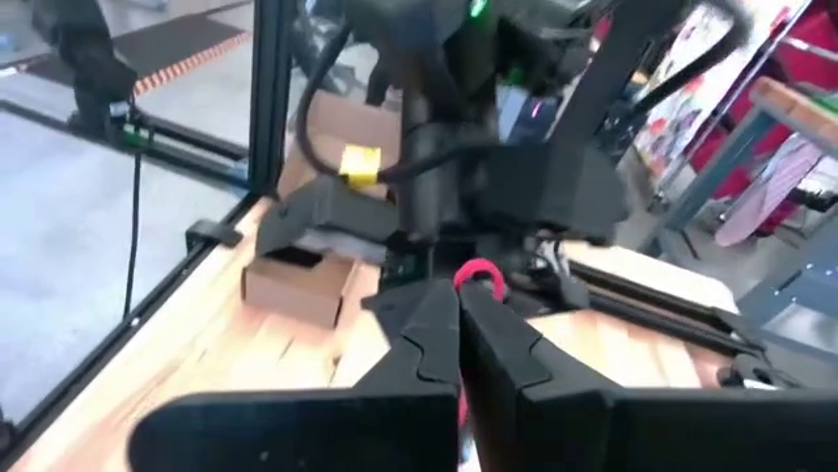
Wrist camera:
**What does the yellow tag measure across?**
1.5 centimeters

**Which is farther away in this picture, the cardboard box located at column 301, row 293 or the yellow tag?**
the cardboard box

